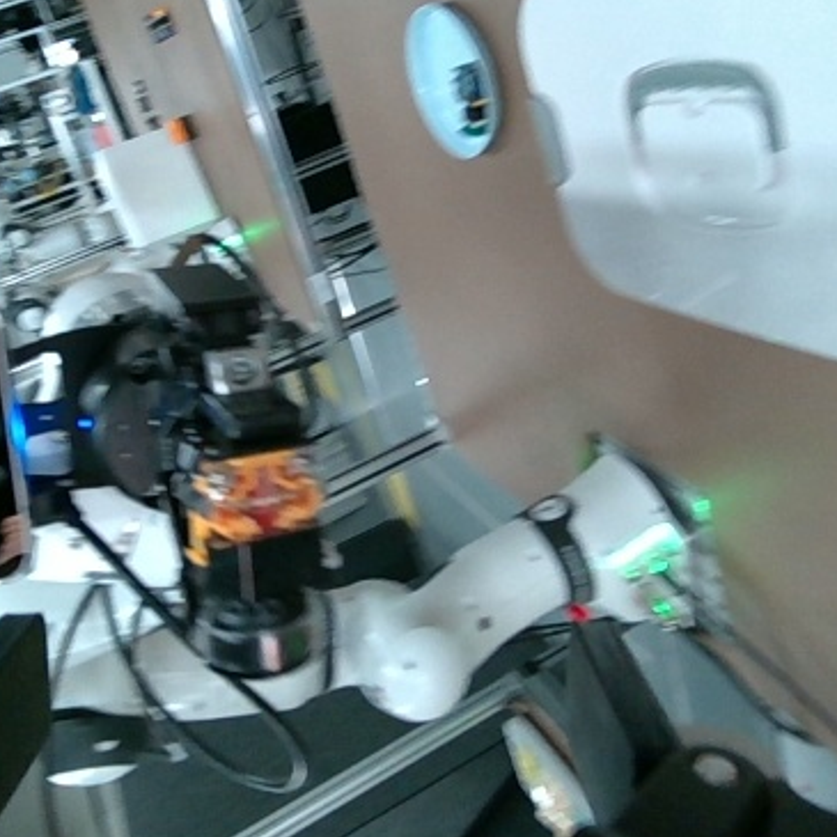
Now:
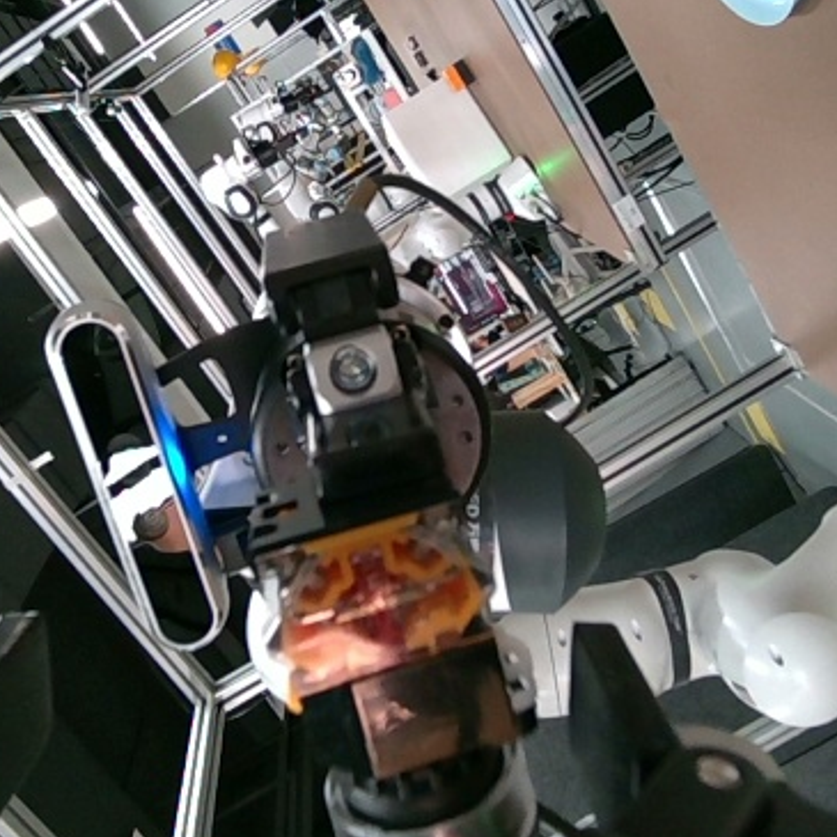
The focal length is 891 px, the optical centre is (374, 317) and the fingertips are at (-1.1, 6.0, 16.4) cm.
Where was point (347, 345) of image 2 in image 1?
[236, 354]
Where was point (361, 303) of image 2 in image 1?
[239, 330]
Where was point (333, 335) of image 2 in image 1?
[221, 347]
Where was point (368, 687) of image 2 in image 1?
[249, 549]
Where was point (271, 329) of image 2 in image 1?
[113, 338]
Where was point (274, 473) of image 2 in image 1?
[110, 445]
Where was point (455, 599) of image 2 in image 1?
[305, 503]
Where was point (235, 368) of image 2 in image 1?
[74, 364]
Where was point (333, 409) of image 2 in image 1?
[229, 391]
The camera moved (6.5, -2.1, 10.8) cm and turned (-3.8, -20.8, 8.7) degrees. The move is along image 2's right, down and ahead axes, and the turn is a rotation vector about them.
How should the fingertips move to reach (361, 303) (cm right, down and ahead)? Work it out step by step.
In image 1: (239, 330)
Lens distortion: small
With the camera's turn undone = (239, 330) rotated by (3.8, 20.8, -8.7) degrees = (564, 266)
Parallax in x = 564 - 361 = 203 px
Pixels from centre = 564 - 374 = 190 px
Depth = (focal length * move right - pixels from centre * move ahead) / parallax = (891 * 6.5 - 190 * 10.8) / 203 = (5791.5 - 2052) / 203 = 3739.5 / 203 = 18.4 cm
Right of the camera = (x - centre x) * depth / focal length = (361 - 374) * 18.4 / 891 = -0.3 cm
Down from the camera = (y - centre y) * depth / focal length = (303 - 317) * 18.4 / 891 = -0.3 cm
From the fingertips = (right, down, depth) - fingertips = (-0.3, -0.3, 18.4) - (-1.1, 6.0, 16.4) = (0.8, -6.3, 2.0) cm
Between the fingers? no
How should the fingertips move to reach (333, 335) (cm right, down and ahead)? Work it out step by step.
In image 1: (221, 347)
Lens distortion: small
With the camera's turn undone = (221, 347) rotated by (3.8, 20.8, -8.7) degrees = (549, 285)
Parallax in x = 549 - 333 = 216 px
Pixels from centre = 549 - 374 = 175 px
Depth = (focal length * move right - pixels from centre * move ahead) / parallax = (891 * 6.5 - 175 * 10.8) / 216 = (5791.5 - 1890) / 216 = 3901.5 / 216 = 18.1 cm
Right of the camera = (x - centre x) * depth / focal length = (333 - 374) * 18.1 / 891 = -0.8 cm
Down from the camera = (y - centre y) * depth / focal length = (335 - 317) * 18.1 / 891 = 0.4 cm
From the fingertips = (right, down, depth) - fingertips = (-0.8, 0.4, 18.1) - (-1.1, 6.0, 16.4) = (0.3, -5.6, 1.7) cm
Between the fingers? no
